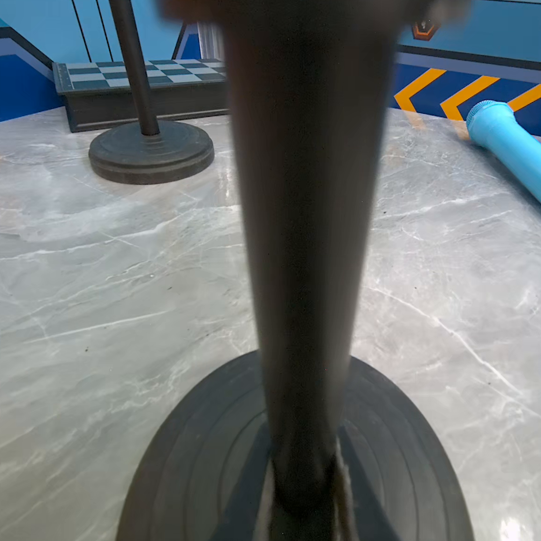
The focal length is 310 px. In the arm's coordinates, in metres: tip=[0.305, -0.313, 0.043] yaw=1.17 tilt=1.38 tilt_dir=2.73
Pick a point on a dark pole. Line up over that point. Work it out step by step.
Dark pole: at (132, 57)
Going straight down, the gripper lands at: (305, 438)
Gap right in the picture ≈ -0.151 m
Gap up in the picture ≈ 0.264 m
Picture right, in the arm's axes = (cos(yaw), sin(yaw)) = (cos(1.17), sin(1.17)) = (0.390, 0.921)
Picture up, in the arm's axes = (-sin(yaw), cos(yaw)) = (-0.921, 0.390)
Move = gap right × picture right + gap up × picture up = -0.151 × (0.390, 0.921) + 0.264 × (-0.921, 0.390) = (-0.302, -0.036) m
Target = tip + move = (0.305, -0.313) + (-0.302, -0.036) = (0.003, -0.349) m
Length of the move = √((-0.302)² + (-0.036)²) = 0.304 m
Already lined up (within 0.02 m)? 0.304 ≥ 0.02, so no
